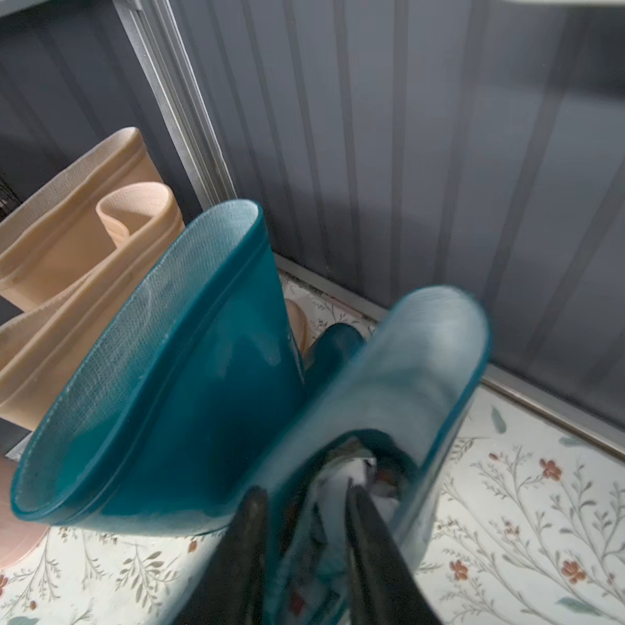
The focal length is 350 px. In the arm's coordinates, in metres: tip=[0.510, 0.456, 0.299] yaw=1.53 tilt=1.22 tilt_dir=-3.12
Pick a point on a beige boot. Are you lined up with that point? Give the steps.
Beige boot: pixel (19, 370)
Where the gripper would land if lowered vertically: (366, 610)
Gap right in the image ~ -0.142 m
Gap up in the image ~ 0.062 m
Image right, in the arm's axes = (cos(yaw), sin(yaw)) = (cos(1.53), sin(1.53)) = (0.041, 0.999)
Image up, in the arm's axes = (-sin(yaw), cos(yaw)) = (-0.999, 0.041)
Move = gap right * image right + gap up * image up = -0.142 * (0.041, 0.999) + 0.062 * (-0.999, 0.041) = (-0.068, -0.139) m
New position = tip + move = (0.510, 0.456) + (-0.068, -0.139) = (0.442, 0.317) m
Length of the move = sqrt((-0.068)**2 + (-0.139)**2) = 0.155 m
Lined up (within 0.02 m)? 0.155 >= 0.02, so no
